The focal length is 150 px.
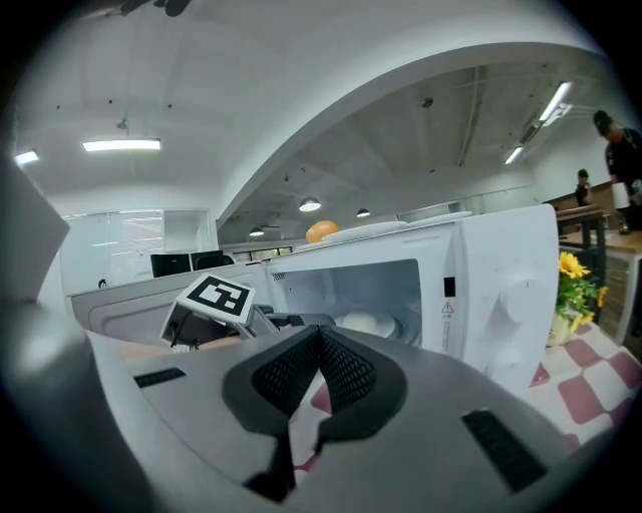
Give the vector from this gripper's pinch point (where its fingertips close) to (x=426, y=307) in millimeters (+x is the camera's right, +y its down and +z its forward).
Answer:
(125, 7, 42)

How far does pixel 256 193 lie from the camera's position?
3.794 m

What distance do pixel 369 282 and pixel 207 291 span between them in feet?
1.364

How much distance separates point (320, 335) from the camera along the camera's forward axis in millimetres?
97

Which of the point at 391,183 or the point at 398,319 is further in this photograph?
the point at 391,183

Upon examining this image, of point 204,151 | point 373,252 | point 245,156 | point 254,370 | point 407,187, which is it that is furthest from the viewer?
point 407,187

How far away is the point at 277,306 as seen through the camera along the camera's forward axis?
1.031ft

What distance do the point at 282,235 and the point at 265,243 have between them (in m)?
0.750

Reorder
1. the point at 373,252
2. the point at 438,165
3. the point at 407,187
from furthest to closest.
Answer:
the point at 407,187
the point at 438,165
the point at 373,252

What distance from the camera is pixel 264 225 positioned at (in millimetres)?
5228

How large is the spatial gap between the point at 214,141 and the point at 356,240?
364.5cm

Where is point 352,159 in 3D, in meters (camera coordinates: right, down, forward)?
(0.696, -2.248, 3.208)

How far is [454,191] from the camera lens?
3.510m

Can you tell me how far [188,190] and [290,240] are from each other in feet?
13.115

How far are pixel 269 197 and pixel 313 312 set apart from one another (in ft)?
14.533

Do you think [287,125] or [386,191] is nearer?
[287,125]

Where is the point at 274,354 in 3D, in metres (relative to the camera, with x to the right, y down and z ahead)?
(-0.025, 0.051, 0.067)

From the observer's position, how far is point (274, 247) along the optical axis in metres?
5.735

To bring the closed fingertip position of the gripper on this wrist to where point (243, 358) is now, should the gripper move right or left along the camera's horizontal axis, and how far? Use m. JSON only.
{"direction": "left", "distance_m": 0.032}

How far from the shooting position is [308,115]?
1043 mm

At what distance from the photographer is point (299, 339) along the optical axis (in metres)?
0.085

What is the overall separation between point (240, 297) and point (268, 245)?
577.7 centimetres

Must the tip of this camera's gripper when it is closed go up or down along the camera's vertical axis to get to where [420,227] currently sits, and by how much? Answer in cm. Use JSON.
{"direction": "up", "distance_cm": 8.1}

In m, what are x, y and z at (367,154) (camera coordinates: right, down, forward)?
(1.028, -2.312, 3.056)

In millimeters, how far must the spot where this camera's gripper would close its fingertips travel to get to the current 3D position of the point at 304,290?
309

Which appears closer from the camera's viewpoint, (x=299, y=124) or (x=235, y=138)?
(x=299, y=124)

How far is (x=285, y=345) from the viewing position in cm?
7.6
